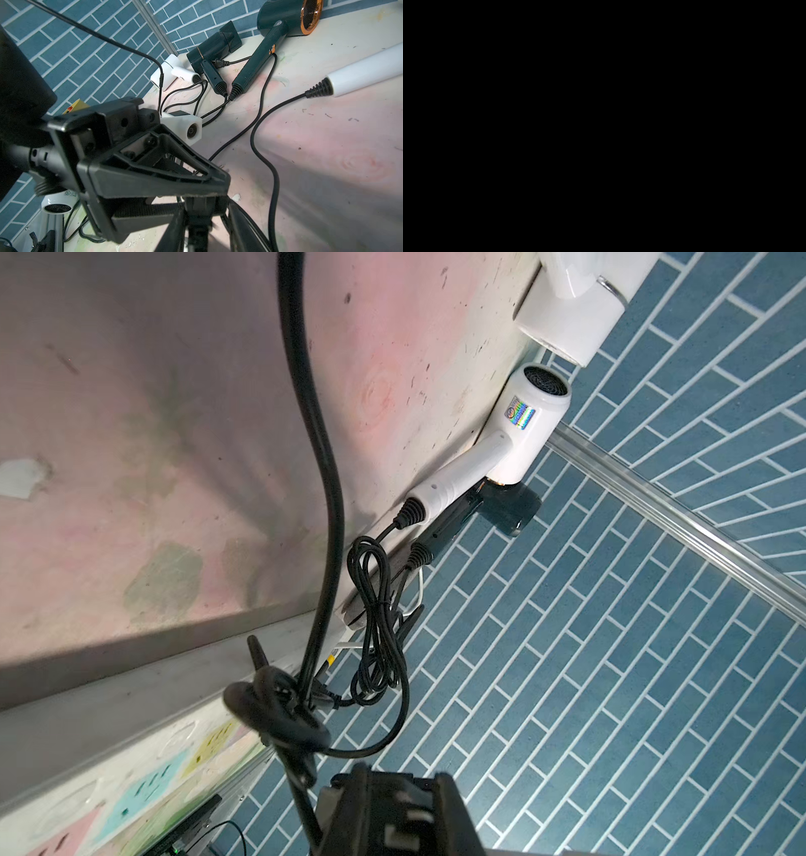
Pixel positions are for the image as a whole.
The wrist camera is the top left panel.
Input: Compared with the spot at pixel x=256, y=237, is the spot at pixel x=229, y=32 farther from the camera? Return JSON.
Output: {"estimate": true}
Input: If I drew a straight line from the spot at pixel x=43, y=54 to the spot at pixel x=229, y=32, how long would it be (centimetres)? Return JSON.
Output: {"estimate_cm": 57.7}
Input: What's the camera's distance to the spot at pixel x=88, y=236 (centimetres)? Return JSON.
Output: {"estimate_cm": 30.2}
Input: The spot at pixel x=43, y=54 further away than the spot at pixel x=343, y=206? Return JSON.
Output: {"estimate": true}
